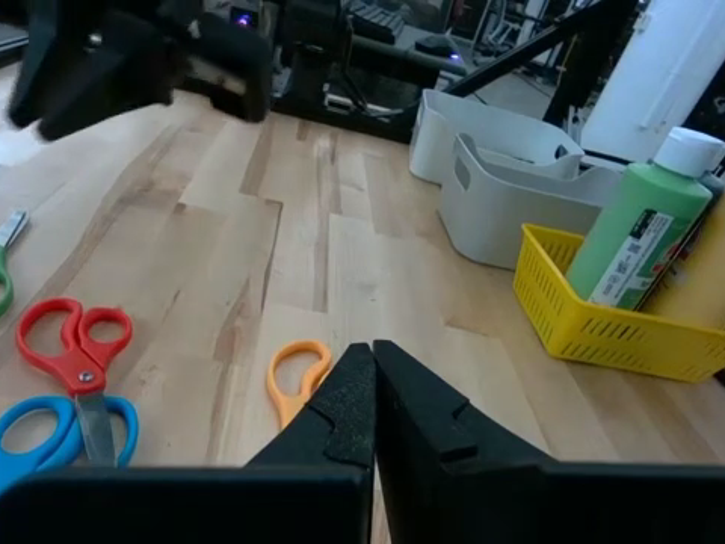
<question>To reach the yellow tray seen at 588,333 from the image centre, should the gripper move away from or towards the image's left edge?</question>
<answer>away from</answer>
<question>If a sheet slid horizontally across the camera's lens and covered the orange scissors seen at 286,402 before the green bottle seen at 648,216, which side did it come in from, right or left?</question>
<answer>left</answer>
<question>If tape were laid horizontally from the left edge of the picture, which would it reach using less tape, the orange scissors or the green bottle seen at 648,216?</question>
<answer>the orange scissors</answer>
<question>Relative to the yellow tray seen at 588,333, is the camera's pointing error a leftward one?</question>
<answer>yes</answer>
